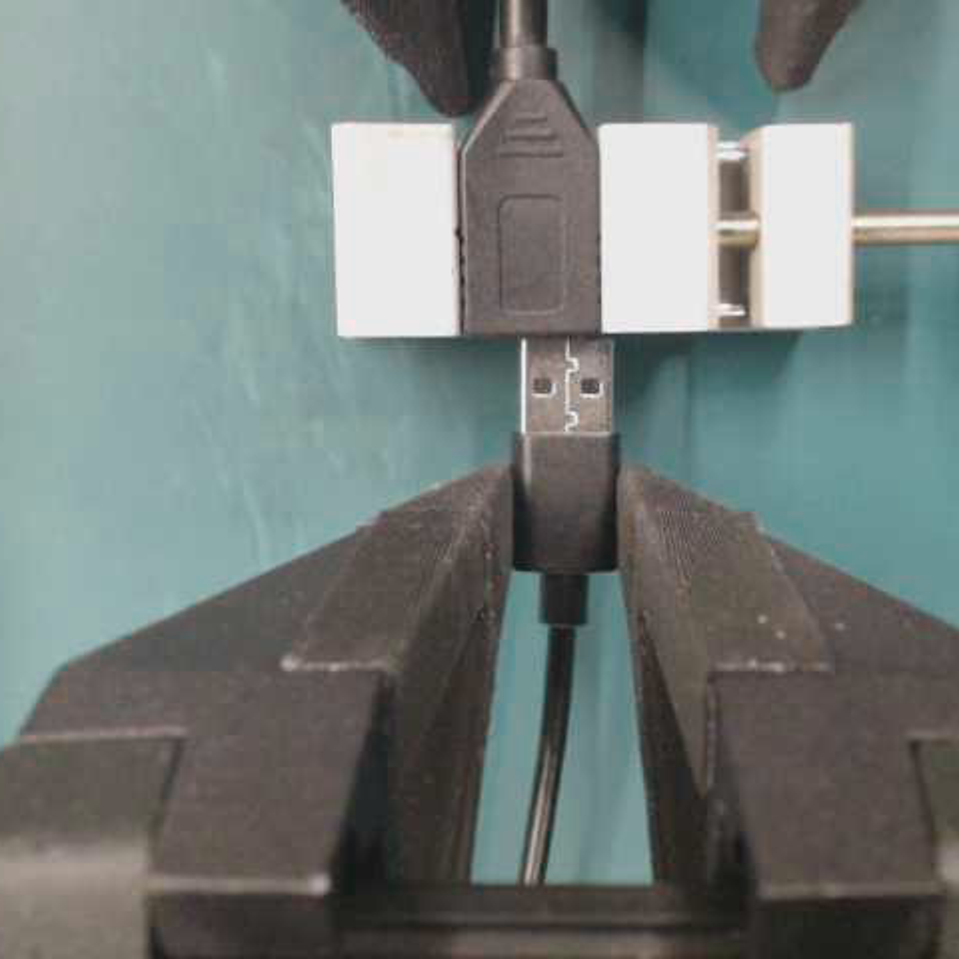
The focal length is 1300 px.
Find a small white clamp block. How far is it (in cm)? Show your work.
Pixel: (394, 168)
Opposite edges: (393, 123), (398, 335)
Span in the image = sqrt((398 - 393)^2 + (335 - 123)^2) = 212 px
Actual span ≈ 2.3 cm
Depth = focal length * actual span / span in the image = 1300 * 2.3 / 212 = 14.1 cm
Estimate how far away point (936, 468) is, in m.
0.183
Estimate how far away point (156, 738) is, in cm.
7.5
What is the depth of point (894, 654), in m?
0.088
